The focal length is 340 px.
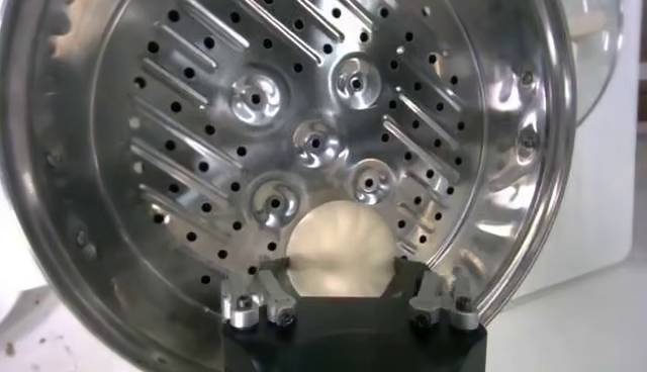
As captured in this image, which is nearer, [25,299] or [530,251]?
[530,251]

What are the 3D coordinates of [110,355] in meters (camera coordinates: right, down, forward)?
(-0.244, 0.186, 0.374)

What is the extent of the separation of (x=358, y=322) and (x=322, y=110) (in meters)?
0.145

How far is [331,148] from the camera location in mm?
241

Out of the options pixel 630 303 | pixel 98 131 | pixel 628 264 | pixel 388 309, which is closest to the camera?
pixel 388 309

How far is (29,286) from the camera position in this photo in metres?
0.327

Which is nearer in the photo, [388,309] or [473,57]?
[388,309]

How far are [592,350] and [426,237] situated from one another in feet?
1.072

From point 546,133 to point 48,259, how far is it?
28.5 centimetres

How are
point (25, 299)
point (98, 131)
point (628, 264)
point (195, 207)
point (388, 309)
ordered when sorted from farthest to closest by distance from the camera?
1. point (628, 264)
2. point (25, 299)
3. point (195, 207)
4. point (98, 131)
5. point (388, 309)

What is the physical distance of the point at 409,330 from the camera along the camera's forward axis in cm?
14.3

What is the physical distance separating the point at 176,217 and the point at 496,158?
0.235m

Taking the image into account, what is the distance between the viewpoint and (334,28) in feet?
0.743

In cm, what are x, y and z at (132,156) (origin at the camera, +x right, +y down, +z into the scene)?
(-12.2, -2.1, 20.9)

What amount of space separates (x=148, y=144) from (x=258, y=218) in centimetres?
8.6

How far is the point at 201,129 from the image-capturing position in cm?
21.8

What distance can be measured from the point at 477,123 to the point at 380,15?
0.109 m

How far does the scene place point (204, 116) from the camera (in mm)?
217

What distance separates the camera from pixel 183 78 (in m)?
0.210

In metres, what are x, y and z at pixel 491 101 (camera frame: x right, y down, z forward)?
(0.124, -0.067, 0.252)

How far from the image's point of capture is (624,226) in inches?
21.48

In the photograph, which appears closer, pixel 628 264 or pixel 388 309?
pixel 388 309

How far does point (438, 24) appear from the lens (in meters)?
0.243
